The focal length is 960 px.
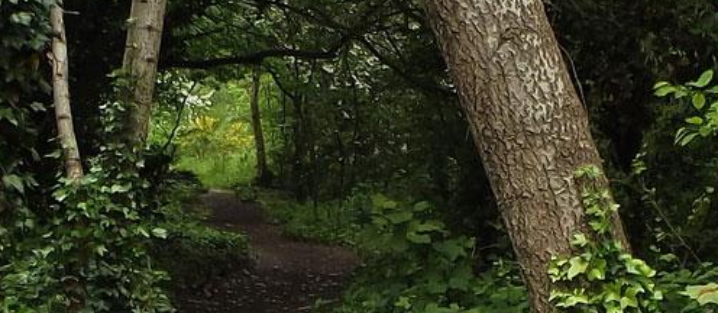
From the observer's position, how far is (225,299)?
12.4m

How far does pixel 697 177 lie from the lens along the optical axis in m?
7.86

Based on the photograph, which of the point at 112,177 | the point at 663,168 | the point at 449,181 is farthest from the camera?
the point at 449,181

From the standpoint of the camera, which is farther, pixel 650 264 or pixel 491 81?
pixel 650 264

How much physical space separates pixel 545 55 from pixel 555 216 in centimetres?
78

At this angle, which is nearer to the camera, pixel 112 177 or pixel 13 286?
pixel 112 177

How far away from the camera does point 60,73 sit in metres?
5.06

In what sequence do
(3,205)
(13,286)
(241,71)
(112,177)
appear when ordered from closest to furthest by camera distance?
(3,205), (112,177), (13,286), (241,71)

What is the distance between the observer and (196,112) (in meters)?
24.3

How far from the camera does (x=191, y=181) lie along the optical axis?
22.0m

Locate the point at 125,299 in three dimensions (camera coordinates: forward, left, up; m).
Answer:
(5.40, 1.32, -0.81)

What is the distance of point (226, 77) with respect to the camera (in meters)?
16.3

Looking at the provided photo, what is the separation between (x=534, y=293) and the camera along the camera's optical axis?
4628 mm

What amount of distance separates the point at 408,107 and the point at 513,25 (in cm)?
774

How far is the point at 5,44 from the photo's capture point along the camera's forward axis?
4475mm

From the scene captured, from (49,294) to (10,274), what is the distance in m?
1.75

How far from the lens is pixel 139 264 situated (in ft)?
18.5

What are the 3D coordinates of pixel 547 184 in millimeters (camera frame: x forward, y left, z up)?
(4521, -887, -133)

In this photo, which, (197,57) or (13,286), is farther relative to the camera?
(197,57)

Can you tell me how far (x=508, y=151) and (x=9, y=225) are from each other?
2.42m

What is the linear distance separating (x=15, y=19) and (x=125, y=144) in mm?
1344

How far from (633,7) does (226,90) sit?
804 inches

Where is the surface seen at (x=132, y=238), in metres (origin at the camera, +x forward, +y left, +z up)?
(5.49, 1.30, -0.47)
